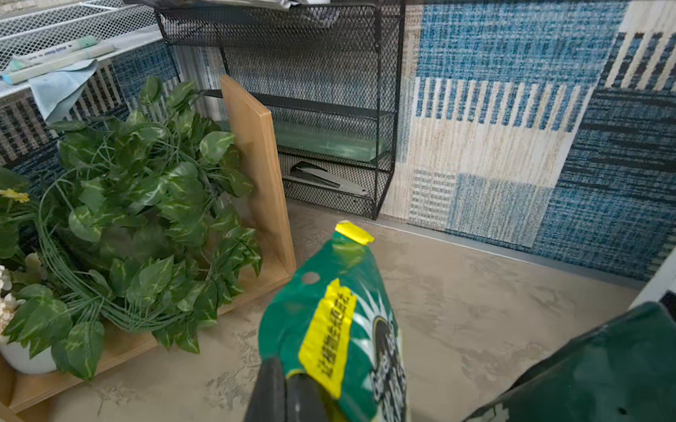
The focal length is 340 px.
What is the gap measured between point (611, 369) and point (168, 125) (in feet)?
1.37

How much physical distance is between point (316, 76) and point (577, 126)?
0.38m

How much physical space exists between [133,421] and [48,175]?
1.110ft

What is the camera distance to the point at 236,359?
459 mm

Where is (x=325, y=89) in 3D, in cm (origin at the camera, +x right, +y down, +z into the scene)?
(-2.5, -19.9, 58.0)

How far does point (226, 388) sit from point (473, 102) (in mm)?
511

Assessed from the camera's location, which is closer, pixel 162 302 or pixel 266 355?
pixel 266 355

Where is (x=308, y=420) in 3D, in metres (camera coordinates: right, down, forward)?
(-0.007, 0.041, 0.073)

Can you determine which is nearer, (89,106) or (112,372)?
(112,372)

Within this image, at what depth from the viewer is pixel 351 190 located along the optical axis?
568mm

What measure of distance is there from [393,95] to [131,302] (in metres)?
0.45

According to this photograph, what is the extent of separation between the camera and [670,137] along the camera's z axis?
0.48 m

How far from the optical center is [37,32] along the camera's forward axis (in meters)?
0.35

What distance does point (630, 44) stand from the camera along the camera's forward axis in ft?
1.44

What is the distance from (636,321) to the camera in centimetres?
17.7

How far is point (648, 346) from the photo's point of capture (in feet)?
0.55

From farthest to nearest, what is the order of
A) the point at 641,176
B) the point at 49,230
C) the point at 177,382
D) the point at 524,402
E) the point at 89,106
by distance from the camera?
the point at 641,176
the point at 89,106
the point at 177,382
the point at 49,230
the point at 524,402

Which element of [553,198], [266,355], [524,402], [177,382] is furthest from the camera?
[553,198]

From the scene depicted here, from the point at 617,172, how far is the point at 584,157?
0.04 metres

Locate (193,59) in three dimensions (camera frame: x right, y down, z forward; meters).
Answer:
(-0.286, -0.280, 0.612)

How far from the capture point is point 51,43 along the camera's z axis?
0.36 m

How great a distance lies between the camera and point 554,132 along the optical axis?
1.710ft

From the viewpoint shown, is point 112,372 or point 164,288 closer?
point 164,288
